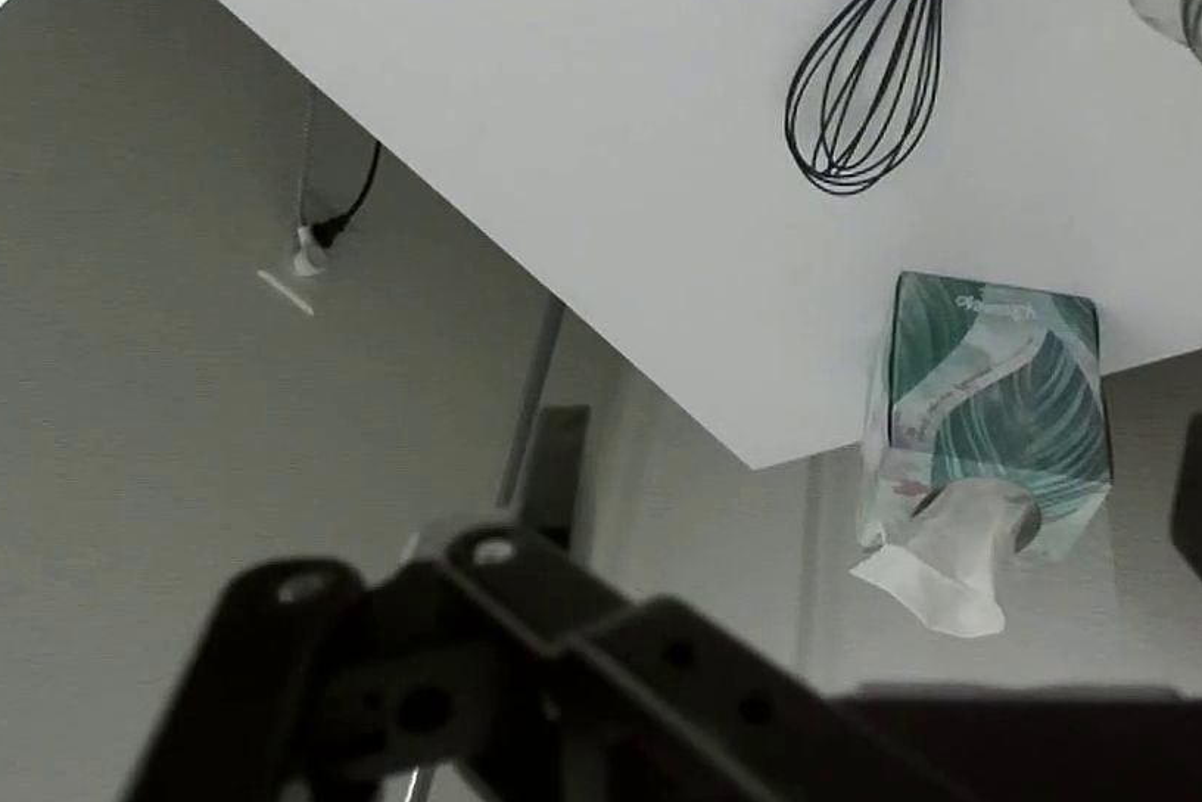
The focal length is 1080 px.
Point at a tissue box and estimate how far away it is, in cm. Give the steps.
Pixel: (989, 378)
Edges: (871, 409), (1107, 423)
Size in the image = sqrt((1107 - 871)**2 + (423 - 409)**2) = 236 px
Physical size ~ 12.4 cm
Distance = focal length * physical size / size in the image = 1080 * 12.4 / 236 = 56.7 cm
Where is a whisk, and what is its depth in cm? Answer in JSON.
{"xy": [863, 87], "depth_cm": 55.9}
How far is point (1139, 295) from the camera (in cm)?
64.3
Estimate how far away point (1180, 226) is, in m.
0.595
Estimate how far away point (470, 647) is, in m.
0.110
